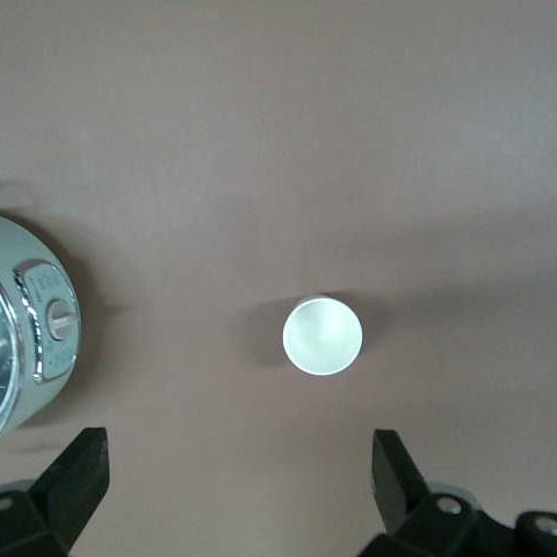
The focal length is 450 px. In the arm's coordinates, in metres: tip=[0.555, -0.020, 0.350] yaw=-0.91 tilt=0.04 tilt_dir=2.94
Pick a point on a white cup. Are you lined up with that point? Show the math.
White cup: pixel (323, 331)
Where the gripper would land: (268, 302)
Offset right in the picture ≈ 0.063 m
Offset up in the picture ≈ -0.033 m
Picture right, in the arm's axes = (cos(yaw), sin(yaw)) = (cos(-0.91), sin(-0.91)) = (0.614, -0.790)
Picture up, in the arm's axes = (-sin(yaw), cos(yaw)) = (0.790, 0.614)
Move = offset right × picture right + offset up × picture up = 0.063 × (0.614, -0.790) + (-0.033) × (0.790, 0.614) = (0.013, -0.070) m
New position = tip + move = (0.555, -0.020) + (0.013, -0.070) = (0.568, -0.090) m
Distance to move = √(0.013² + (-0.070)²) = 0.071 m
Lined up (within 0.02 m)? 0.071 ≥ 0.02, so no
